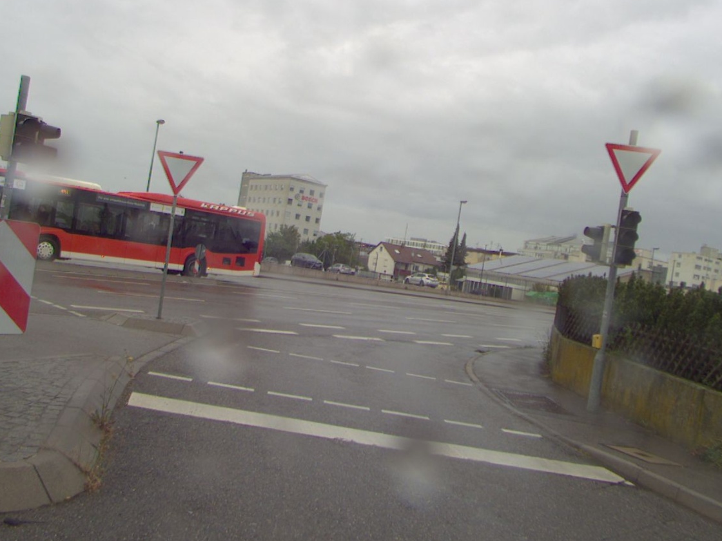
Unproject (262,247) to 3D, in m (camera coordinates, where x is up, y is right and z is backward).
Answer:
(1.00, -4.49, -28.57)

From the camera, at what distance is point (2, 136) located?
8.15 meters

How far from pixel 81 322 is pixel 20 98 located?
373 centimetres

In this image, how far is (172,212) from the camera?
83.5 ft

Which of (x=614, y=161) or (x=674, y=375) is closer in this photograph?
(x=674, y=375)

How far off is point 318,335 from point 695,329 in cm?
817

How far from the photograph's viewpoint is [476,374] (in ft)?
41.6

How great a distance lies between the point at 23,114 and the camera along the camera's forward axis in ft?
25.8

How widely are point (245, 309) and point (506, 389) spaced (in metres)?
8.80

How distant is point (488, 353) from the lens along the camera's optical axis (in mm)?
17787

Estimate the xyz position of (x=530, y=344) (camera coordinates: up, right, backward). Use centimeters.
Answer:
(-235, 557, -2131)

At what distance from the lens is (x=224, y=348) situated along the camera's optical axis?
10.2m

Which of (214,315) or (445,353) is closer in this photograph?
(214,315)

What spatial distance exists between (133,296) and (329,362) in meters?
6.61

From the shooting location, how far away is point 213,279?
82.5ft

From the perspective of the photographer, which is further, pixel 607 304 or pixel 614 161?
pixel 607 304

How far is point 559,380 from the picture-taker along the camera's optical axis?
42.1 feet

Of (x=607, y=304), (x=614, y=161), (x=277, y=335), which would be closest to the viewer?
(x=614, y=161)

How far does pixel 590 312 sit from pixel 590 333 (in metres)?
0.53

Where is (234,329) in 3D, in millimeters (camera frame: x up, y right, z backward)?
(-1171, -2634, -13186)

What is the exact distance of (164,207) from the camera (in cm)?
2520

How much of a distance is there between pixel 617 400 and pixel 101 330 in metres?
8.20

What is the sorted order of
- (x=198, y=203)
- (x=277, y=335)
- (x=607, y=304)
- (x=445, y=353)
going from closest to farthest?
(x=607, y=304), (x=277, y=335), (x=445, y=353), (x=198, y=203)
